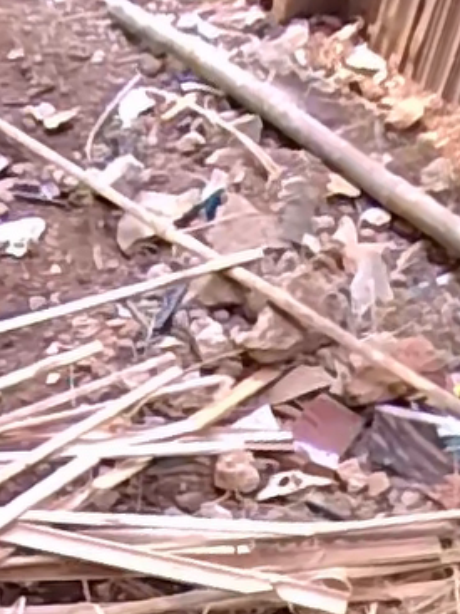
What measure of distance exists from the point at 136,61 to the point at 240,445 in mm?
745

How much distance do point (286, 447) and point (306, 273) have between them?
0.23 meters

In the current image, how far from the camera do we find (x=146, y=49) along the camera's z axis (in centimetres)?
153.3

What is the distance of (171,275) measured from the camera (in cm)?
115.8

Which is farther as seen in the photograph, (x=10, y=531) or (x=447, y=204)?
(x=447, y=204)

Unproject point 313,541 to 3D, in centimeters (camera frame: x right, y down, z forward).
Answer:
(8.2, 22.5, 92.0)

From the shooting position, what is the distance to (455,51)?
133.1 centimetres

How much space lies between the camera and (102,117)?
1431mm

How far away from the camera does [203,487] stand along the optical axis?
1.01 m

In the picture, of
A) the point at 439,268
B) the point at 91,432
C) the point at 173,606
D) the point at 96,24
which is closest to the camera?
the point at 173,606

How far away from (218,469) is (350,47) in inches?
29.03

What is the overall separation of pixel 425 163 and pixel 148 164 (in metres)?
0.37

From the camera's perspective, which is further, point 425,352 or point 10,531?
point 425,352

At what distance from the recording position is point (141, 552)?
87.9 centimetres

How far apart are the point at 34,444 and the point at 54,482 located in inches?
3.10

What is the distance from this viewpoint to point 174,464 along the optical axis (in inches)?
40.21

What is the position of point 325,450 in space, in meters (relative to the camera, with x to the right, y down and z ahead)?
(0.102, 0.154, 1.037)

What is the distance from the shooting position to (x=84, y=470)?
0.94 metres

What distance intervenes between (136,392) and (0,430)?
0.500ft

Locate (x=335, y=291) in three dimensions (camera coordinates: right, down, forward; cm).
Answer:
(12.0, -1.5, 115.0)

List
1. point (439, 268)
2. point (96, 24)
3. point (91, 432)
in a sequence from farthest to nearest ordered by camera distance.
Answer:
point (96, 24)
point (439, 268)
point (91, 432)

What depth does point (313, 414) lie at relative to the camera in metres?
1.06

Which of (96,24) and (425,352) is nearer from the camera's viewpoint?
(425,352)
